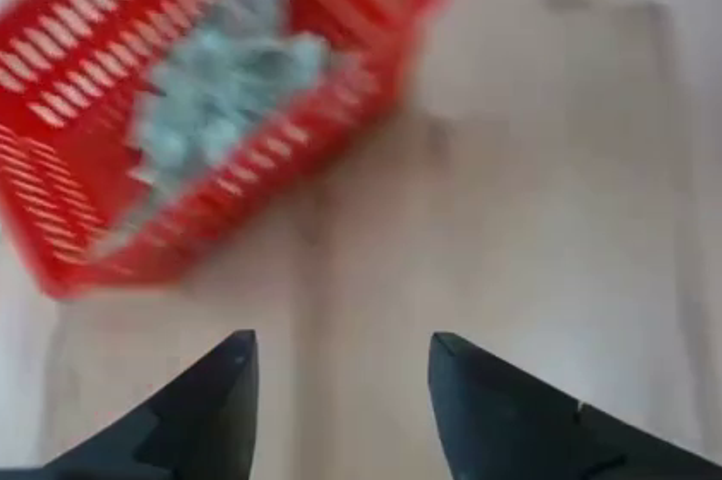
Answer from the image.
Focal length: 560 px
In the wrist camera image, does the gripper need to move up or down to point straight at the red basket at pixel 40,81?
Up
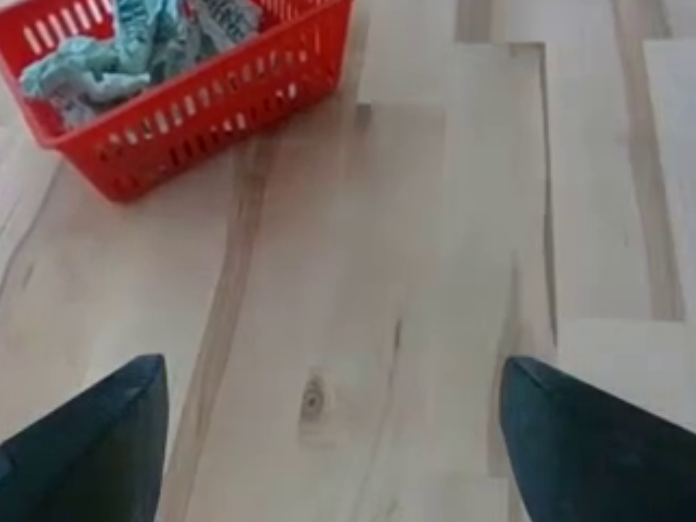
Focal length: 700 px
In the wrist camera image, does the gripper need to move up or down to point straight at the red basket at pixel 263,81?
Up
